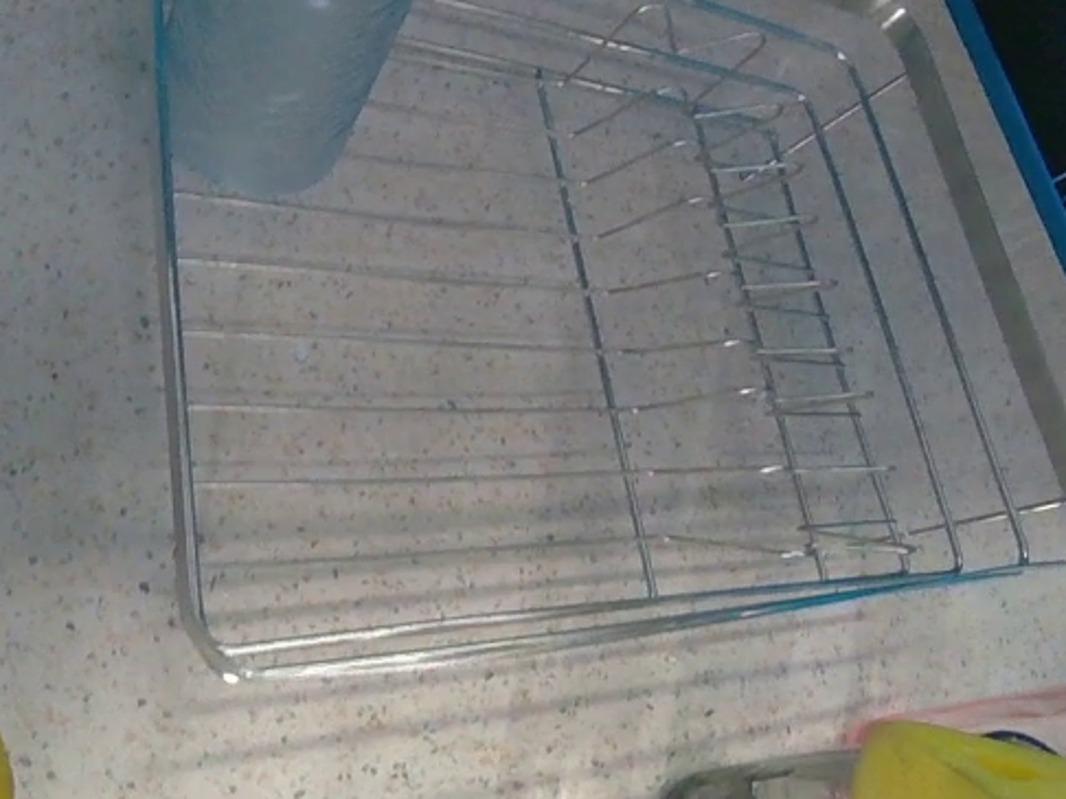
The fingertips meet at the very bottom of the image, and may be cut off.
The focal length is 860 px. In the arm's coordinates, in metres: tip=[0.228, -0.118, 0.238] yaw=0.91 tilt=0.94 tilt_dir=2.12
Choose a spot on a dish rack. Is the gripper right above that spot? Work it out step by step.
Dish rack: pixel (637, 341)
Spot straight below the gripper: (131, 780)
Offset right in the picture ≈ 0.227 m
Offset up in the picture ≈ 0.218 m
Picture right, in the arm's axes = (cos(yaw), sin(yaw)) = (cos(0.91), sin(0.91)) = (0.614, 0.790)
Picture up, in the arm's axes = (-sin(yaw), cos(yaw)) = (-0.790, 0.614)
Move = offset right · picture right + offset up · picture up = 0.227 · (0.614, 0.790) + 0.218 · (-0.790, 0.614) = (-0.033, 0.313) m
Target = tip + move = (0.228, -0.118) + (-0.033, 0.313) = (0.195, 0.195) m
Distance to move = √((-0.033)² + 0.313²) = 0.315 m
Lined up (within 0.02 m)? 0.315 ≥ 0.02, so no
